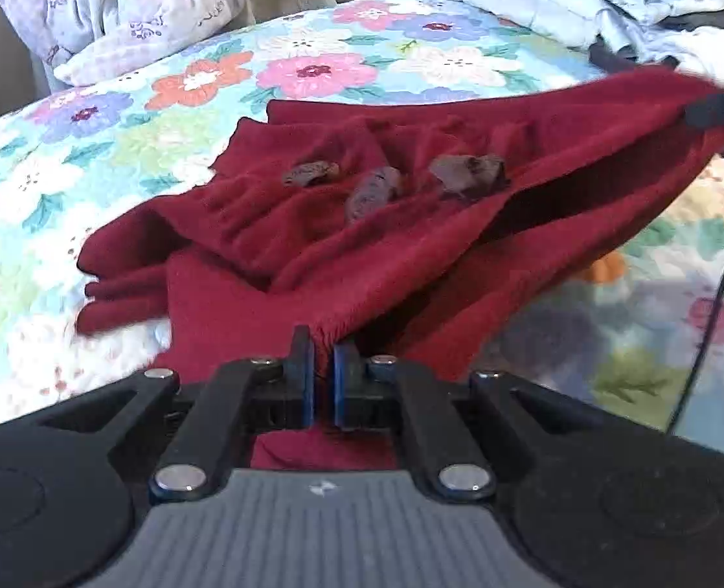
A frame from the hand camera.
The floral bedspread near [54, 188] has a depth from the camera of 474 millimeters.
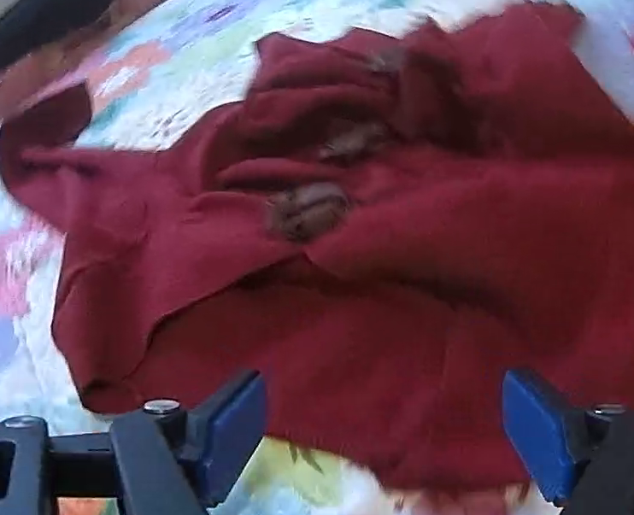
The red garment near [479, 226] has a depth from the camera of 256 millimeters.
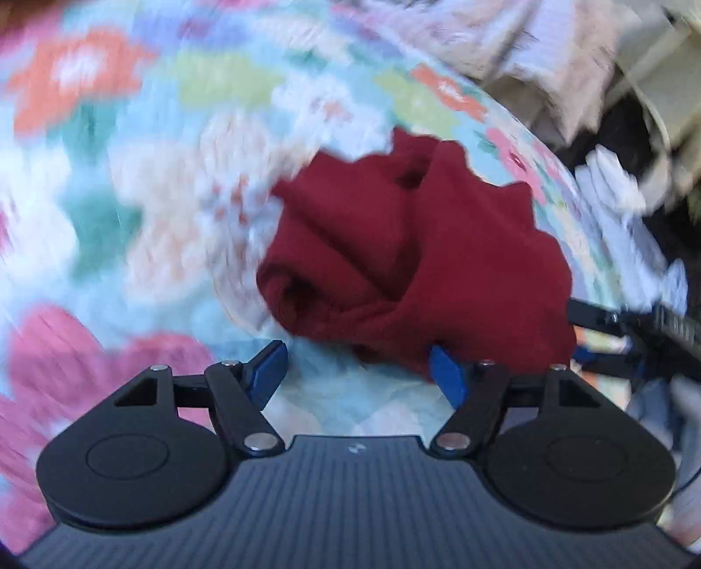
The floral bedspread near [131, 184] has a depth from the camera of 159 millimeters.
